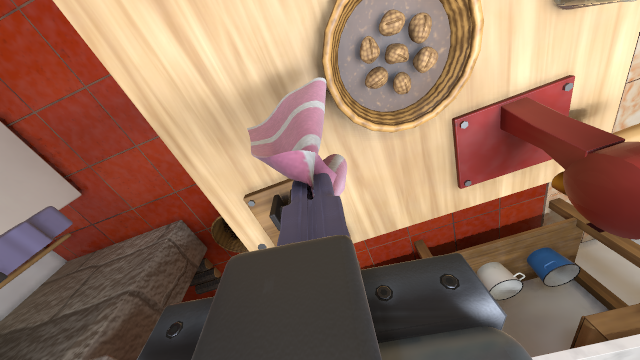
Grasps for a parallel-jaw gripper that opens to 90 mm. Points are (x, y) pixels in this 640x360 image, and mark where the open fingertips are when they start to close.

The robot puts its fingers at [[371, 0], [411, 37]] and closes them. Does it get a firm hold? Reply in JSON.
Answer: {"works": false, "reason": "blocked"}

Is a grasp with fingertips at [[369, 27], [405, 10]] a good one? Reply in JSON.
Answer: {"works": true}

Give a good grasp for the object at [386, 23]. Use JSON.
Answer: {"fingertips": [[377, 12], [400, 34]]}

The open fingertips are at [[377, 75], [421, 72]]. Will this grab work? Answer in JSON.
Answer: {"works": false, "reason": "blocked"}

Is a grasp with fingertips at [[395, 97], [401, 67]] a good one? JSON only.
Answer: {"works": true}

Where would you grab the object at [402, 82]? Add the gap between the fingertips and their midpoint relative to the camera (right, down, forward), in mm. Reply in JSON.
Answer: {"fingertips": [[396, 97], [401, 67]], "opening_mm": 44, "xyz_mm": [127, -156, 368]}

